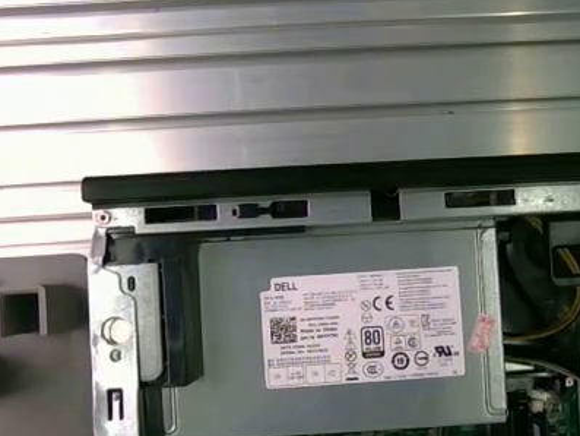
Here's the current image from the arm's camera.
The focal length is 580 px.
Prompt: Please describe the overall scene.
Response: Part of an opened computer chassis is shown, with a grey metal Dell power supply bearing a white label. Some cables and electronic parts are visible at the right edge. A ribbed, silvery metal surface fills the upper part of the view.

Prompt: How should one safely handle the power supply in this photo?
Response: Disconnect it from the mains before touching it, hold it by its metal casing, and never open the casing.

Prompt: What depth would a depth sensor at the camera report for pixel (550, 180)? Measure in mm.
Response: 213

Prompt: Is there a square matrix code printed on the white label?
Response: Yes, a square matrix code is printed on the left part of the label.

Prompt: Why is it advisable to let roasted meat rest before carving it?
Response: Resting helps the meat retain its juices when it is carved.

